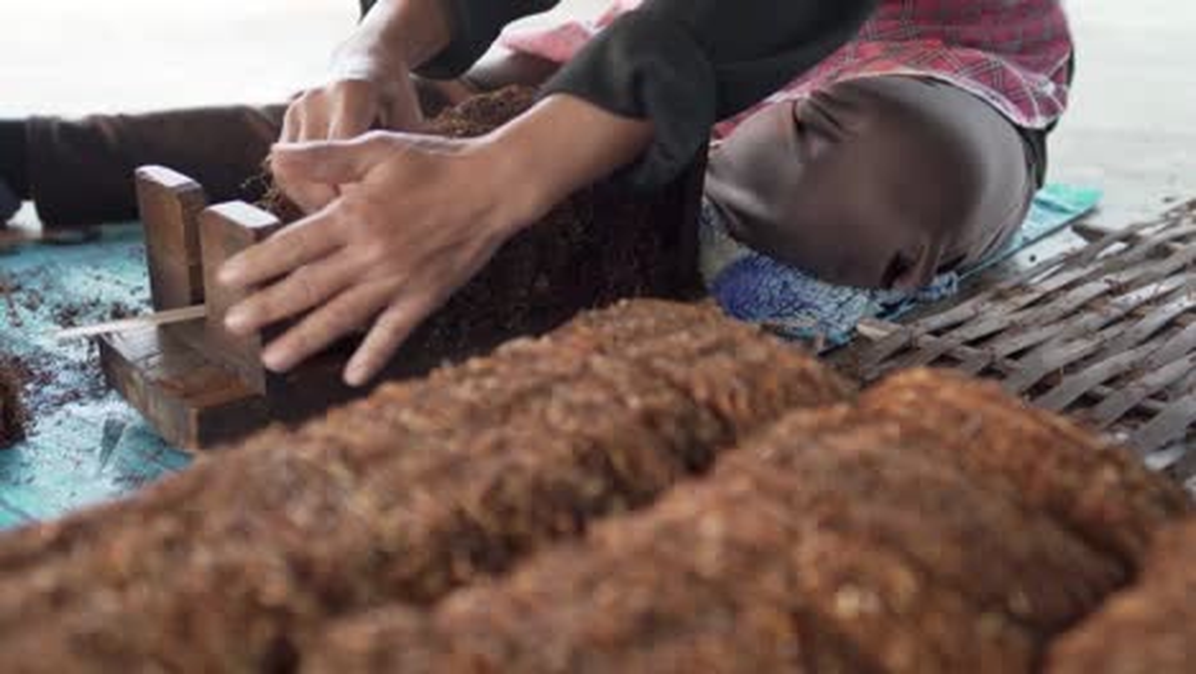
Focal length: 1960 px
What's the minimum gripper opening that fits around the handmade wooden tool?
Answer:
122 mm wide.
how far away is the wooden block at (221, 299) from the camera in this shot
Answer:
I'd say 1143 mm.
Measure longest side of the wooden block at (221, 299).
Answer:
I'd say 108 mm.
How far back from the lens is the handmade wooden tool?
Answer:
That's 1251 mm.
